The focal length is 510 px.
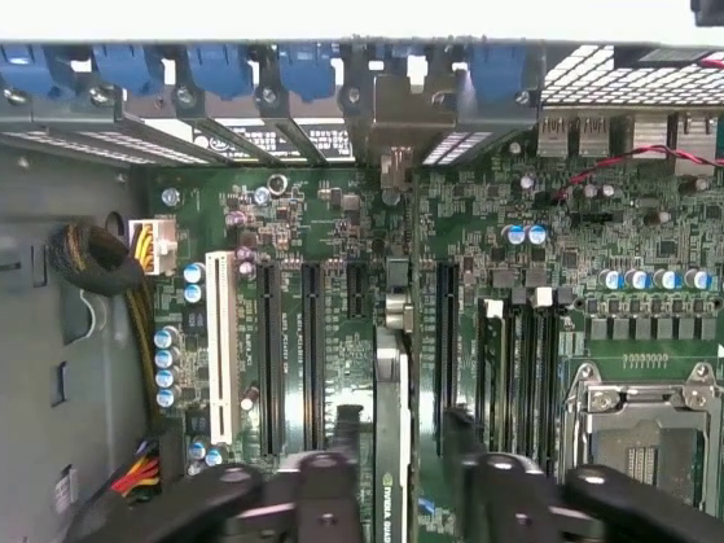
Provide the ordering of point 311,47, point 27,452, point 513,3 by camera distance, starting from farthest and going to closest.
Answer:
point 27,452
point 311,47
point 513,3

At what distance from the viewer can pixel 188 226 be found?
23.6 centimetres

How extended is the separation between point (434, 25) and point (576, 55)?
73 millimetres

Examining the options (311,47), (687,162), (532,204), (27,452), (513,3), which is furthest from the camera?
(532,204)

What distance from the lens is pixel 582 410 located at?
9.33 inches

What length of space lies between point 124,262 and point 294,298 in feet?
0.242

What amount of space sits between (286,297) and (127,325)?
7.2 centimetres

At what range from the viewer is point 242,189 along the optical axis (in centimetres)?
23.4

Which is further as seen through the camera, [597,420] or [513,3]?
[597,420]

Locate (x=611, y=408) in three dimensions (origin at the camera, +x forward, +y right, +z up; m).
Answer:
(0.237, 0.118, -0.065)

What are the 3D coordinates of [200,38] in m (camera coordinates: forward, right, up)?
(0.082, -0.026, 0.038)

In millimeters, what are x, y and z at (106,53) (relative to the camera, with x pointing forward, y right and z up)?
(110, -55, 47)

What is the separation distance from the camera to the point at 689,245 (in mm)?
231

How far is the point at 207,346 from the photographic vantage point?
0.789 feet

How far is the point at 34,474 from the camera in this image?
0.170 meters

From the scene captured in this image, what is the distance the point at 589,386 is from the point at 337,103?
0.185 metres

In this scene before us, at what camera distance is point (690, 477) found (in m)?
0.240

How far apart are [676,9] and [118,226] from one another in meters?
0.216

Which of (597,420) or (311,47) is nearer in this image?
(311,47)

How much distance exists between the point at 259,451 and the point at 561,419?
0.144 meters

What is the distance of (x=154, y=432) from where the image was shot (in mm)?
233

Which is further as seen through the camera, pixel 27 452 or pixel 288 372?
pixel 288 372

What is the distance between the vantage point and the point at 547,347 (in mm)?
235
